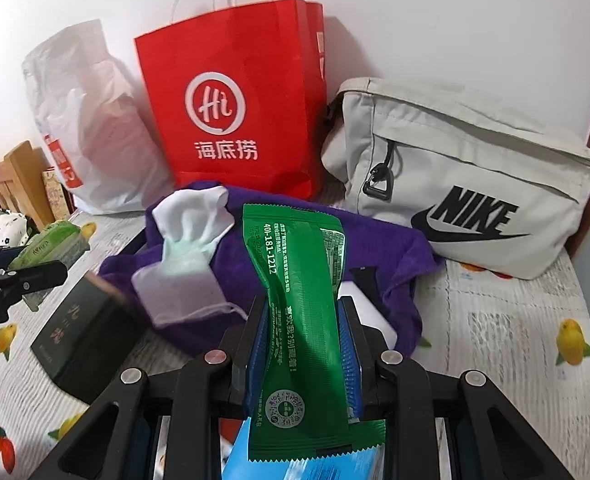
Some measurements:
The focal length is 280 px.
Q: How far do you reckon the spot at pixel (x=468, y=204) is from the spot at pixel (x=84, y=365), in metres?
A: 0.402 metres
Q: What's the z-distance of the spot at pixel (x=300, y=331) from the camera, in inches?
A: 4.0 inches
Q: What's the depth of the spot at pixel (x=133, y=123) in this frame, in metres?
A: 0.362 metres
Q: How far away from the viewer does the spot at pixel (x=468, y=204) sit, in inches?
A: 9.6 inches
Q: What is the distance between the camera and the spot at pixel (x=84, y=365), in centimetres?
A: 18.4 centimetres
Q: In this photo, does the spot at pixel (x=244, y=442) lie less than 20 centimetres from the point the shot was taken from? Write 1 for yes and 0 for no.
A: 1
